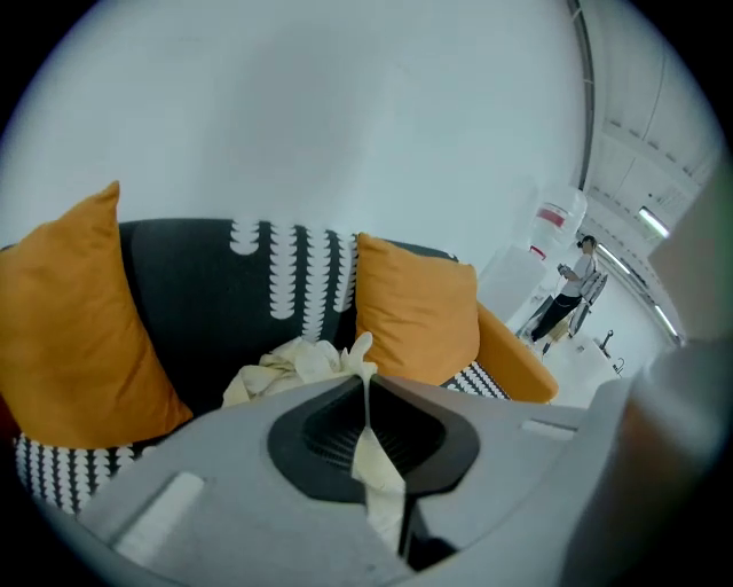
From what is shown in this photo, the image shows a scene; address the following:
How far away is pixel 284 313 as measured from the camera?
0.325 metres

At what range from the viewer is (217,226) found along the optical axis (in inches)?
8.75

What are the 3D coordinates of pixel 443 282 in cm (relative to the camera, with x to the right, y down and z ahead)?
(19.9, -2.2, 41.7)

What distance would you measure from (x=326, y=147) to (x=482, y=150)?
0.507 metres

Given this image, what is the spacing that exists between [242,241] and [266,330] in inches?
6.90

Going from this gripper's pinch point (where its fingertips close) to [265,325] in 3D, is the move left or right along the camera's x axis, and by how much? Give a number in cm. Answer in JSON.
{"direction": "left", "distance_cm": 20.3}

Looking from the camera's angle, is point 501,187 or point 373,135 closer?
point 373,135

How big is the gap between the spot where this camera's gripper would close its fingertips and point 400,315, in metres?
0.227

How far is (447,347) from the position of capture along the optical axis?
402 millimetres

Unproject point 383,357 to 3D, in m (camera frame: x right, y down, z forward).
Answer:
(0.034, 0.126, 0.318)

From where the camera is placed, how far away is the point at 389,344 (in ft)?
1.050

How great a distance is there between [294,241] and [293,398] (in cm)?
27.9

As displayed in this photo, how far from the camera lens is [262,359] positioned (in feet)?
1.061

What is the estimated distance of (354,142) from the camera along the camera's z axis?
0.267 metres

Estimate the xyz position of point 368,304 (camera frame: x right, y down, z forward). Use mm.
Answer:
(5, 25, 328)

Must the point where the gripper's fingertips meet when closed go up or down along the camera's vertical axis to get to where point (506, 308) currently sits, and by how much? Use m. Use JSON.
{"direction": "down", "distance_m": 0.052}

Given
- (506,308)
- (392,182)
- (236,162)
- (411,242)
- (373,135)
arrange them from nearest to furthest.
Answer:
(236,162), (373,135), (392,182), (411,242), (506,308)

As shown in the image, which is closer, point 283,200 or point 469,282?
point 283,200

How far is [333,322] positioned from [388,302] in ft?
0.505

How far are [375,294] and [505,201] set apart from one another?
83.5 centimetres

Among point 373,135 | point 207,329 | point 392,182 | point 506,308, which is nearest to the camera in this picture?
point 207,329

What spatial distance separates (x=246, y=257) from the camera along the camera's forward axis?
251 millimetres

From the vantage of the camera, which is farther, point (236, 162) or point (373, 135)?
point (373, 135)

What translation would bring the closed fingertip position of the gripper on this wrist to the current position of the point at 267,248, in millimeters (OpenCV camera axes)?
(-174, -126, 159)

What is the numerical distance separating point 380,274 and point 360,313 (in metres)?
0.087

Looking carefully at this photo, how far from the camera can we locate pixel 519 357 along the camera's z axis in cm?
48.7

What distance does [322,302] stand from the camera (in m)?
0.362
